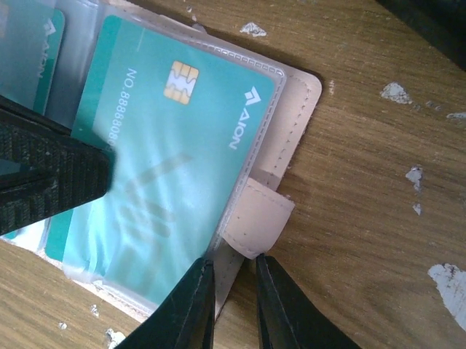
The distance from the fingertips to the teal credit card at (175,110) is 56 millimeters.
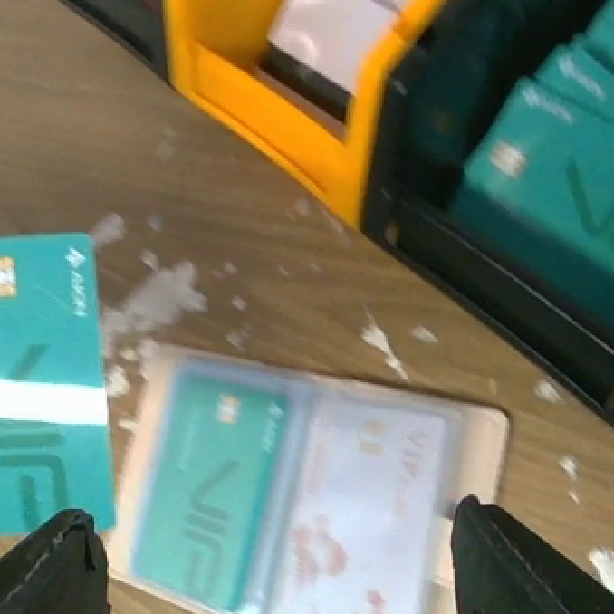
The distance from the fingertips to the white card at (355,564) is 169 millimeters.
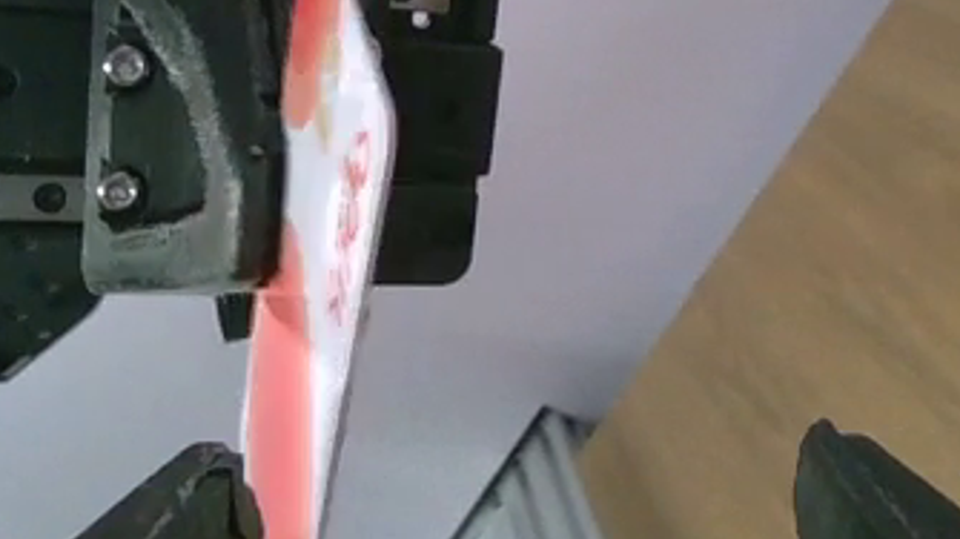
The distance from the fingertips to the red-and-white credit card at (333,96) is 44 millimeters.
